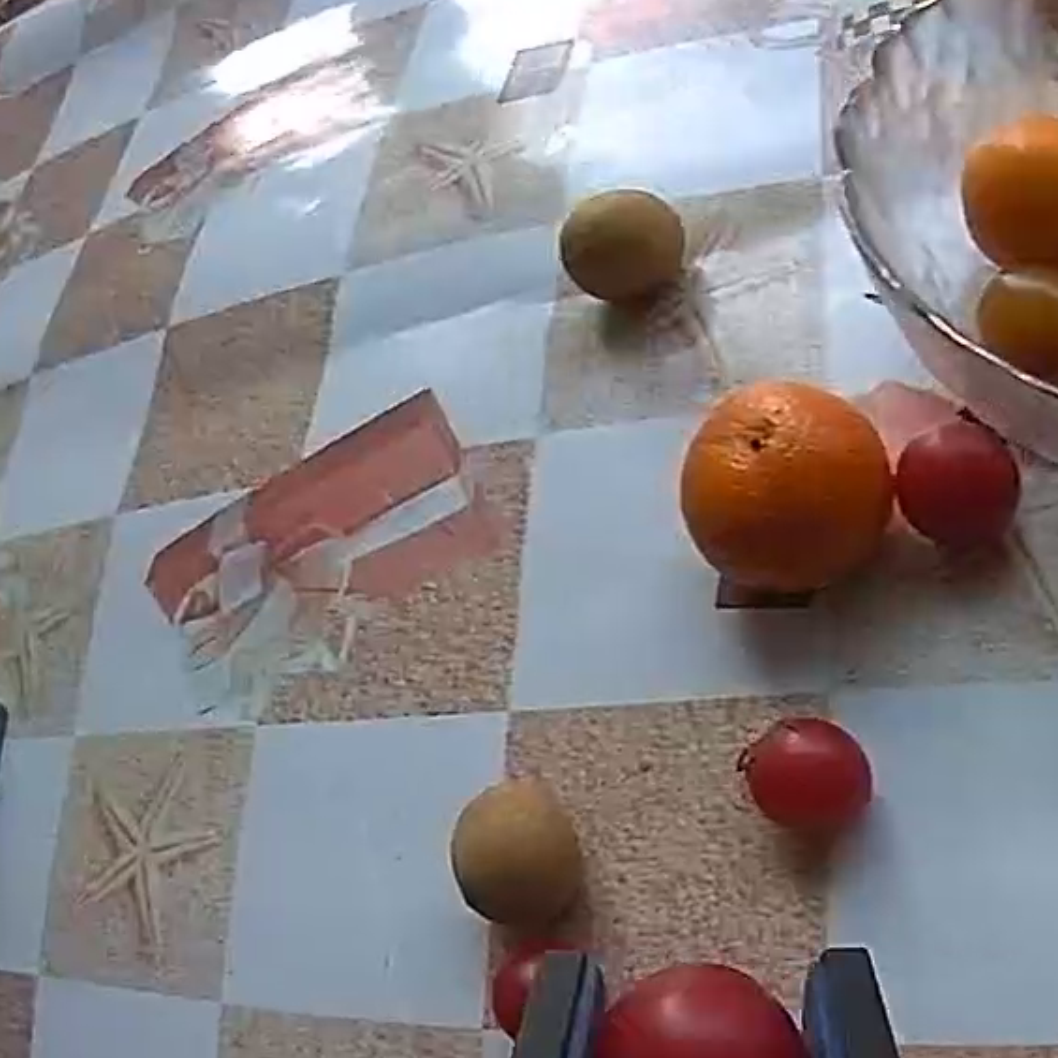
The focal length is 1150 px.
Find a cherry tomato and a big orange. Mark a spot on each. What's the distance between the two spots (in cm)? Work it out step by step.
Cherry tomato: at (802, 768), depth: about 19.1 cm
Big orange: at (781, 465), depth: about 19.2 cm
Offset in the image plane: about 5.1 cm
Depth offset = 19.2 - 19.1 = 0.1 cm
Straight-line distance = sqrt(offset in the image plane^2 + depth offset^2) = sqrt(5.1^2 + 0.1^2) = 5.1 cm
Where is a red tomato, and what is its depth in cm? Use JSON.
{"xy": [699, 1047], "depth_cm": 10.7}
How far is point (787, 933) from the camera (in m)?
0.200
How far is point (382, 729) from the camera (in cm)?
24.0
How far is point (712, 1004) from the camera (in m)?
0.110
